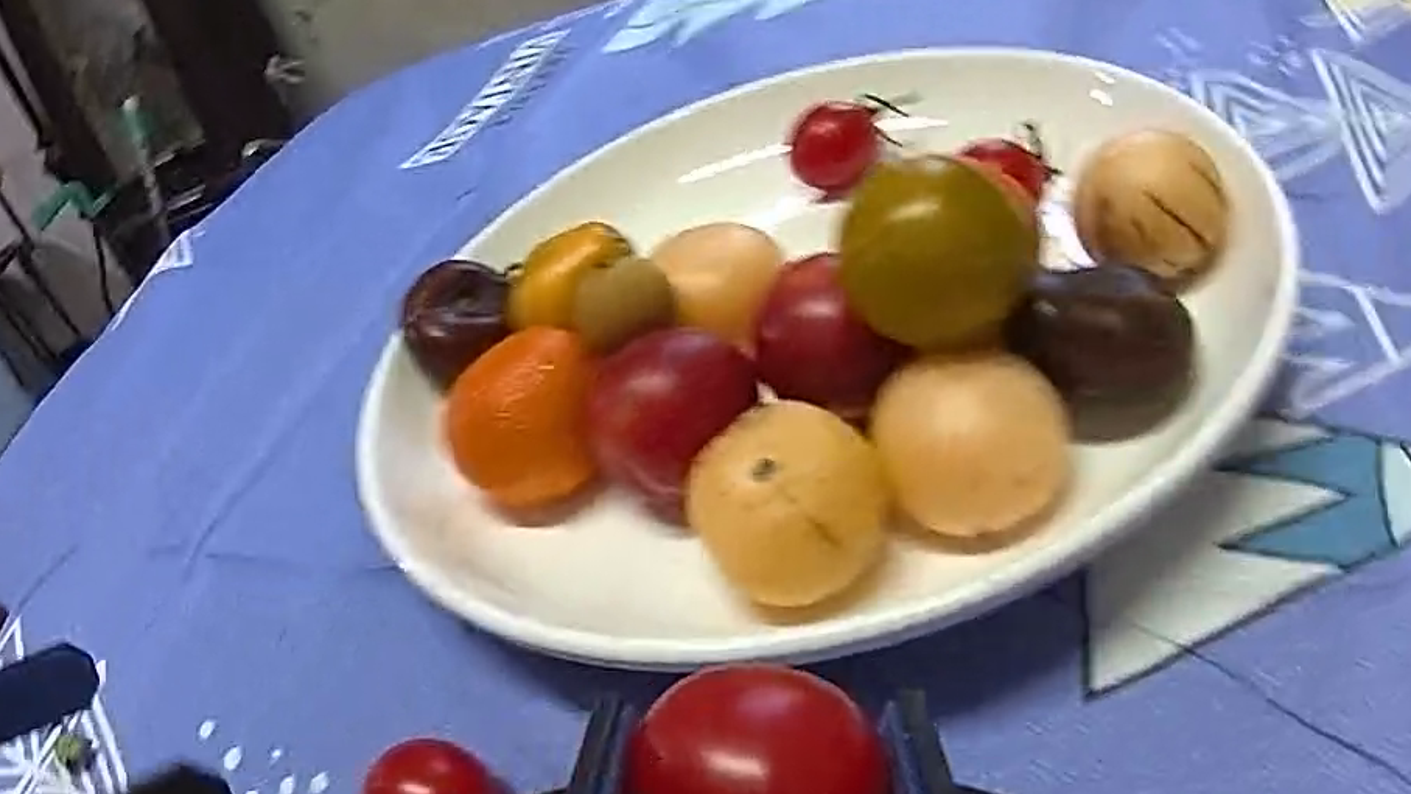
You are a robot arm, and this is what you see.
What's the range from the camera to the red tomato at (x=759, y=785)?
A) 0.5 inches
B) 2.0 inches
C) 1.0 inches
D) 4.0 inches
D)
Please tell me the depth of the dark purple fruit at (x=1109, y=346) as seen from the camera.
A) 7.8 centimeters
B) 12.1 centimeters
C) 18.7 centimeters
C)
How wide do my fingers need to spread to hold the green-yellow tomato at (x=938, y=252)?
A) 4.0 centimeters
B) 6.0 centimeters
A)
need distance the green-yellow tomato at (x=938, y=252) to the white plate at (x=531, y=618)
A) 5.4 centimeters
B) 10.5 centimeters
B)
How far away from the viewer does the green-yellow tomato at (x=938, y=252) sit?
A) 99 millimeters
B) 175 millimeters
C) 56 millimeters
B)
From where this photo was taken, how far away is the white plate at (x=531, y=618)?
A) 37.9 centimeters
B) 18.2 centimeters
B)
